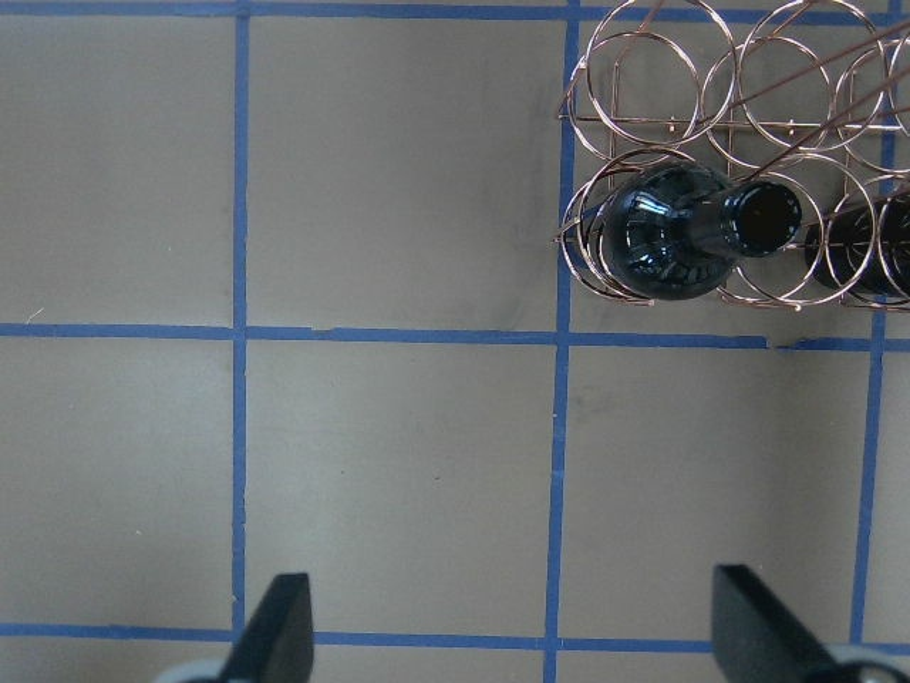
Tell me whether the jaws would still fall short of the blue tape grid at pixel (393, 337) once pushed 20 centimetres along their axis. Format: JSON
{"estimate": true}

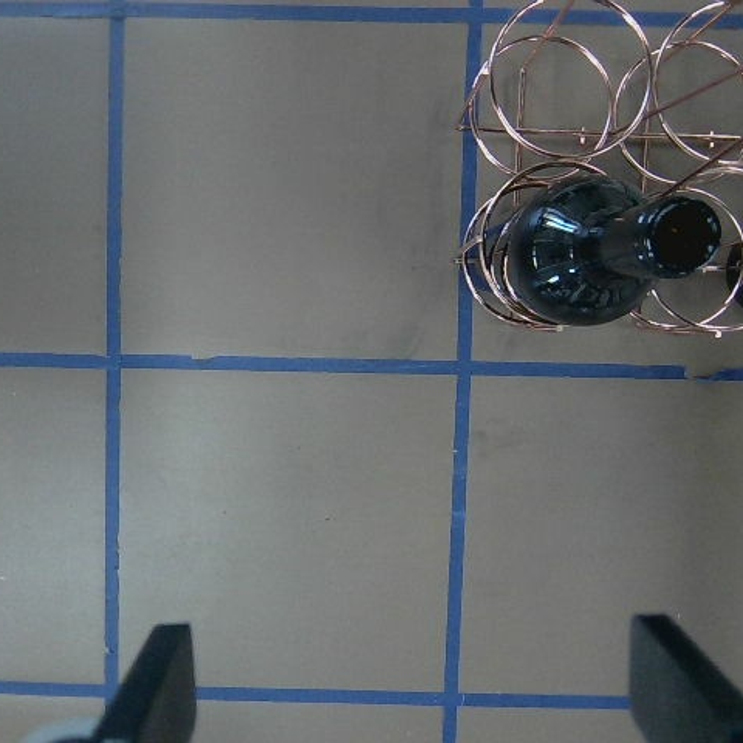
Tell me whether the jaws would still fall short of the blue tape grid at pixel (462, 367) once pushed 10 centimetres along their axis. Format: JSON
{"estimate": true}

